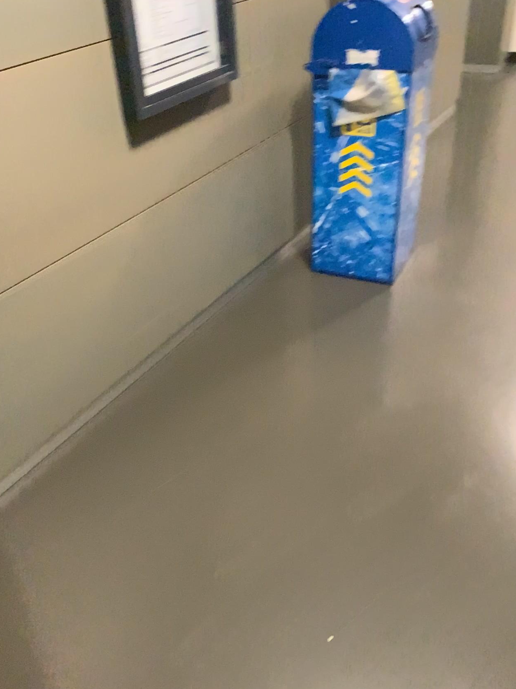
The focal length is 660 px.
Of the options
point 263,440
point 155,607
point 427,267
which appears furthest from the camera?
point 427,267

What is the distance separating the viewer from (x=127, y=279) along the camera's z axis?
2.13 m

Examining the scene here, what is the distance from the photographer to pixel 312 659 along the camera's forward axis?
145 cm

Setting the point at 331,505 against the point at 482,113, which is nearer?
the point at 331,505

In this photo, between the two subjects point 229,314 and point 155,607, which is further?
point 229,314

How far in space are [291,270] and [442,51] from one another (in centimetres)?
230

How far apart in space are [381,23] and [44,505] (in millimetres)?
1909

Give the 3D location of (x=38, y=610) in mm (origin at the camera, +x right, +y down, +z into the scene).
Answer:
(-527, 638, 1581)

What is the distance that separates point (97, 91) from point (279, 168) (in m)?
1.17

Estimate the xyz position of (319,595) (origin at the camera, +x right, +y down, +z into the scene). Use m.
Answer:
(0.15, 0.60, 1.58)

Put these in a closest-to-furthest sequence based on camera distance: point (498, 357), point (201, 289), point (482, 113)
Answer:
point (498, 357) < point (201, 289) < point (482, 113)

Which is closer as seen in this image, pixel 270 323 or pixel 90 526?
pixel 90 526

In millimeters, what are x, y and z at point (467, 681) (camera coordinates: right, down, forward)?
(443, 712, 1400)

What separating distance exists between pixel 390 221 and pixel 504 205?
109 cm

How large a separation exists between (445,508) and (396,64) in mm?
1526

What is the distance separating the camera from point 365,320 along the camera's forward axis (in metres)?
2.56

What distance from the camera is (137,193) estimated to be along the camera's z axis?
2.05m

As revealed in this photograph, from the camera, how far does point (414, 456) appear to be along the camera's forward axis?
76.6 inches

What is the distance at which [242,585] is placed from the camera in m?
1.61

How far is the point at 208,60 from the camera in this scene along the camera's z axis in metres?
2.16

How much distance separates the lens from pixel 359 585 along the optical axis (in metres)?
1.60

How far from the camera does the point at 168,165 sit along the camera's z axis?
214cm

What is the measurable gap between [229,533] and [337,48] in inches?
67.0
